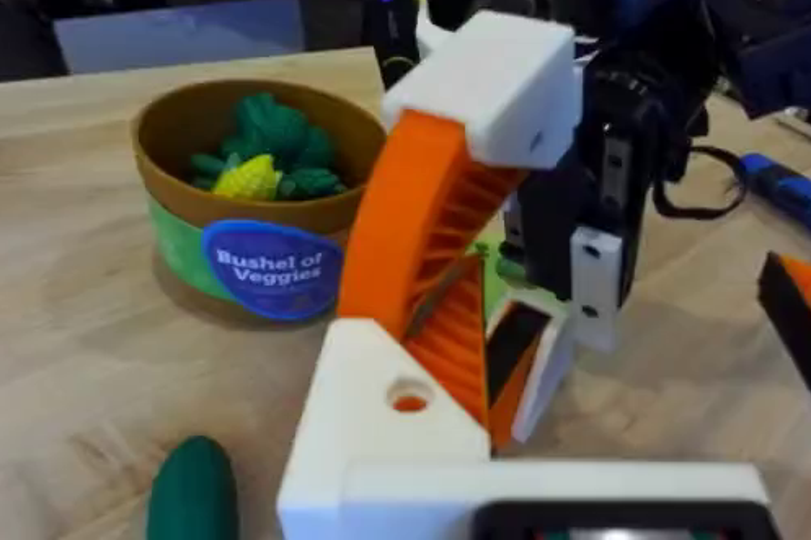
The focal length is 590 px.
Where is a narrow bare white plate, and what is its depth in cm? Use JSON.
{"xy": [598, 270], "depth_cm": 24.5}
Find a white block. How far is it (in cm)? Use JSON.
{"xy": [475, 84], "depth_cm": 13.6}
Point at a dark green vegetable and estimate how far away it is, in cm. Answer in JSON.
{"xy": [190, 491], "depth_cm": 23.9}
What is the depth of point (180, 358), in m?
0.32
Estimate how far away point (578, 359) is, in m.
0.39
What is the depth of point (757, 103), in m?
0.26
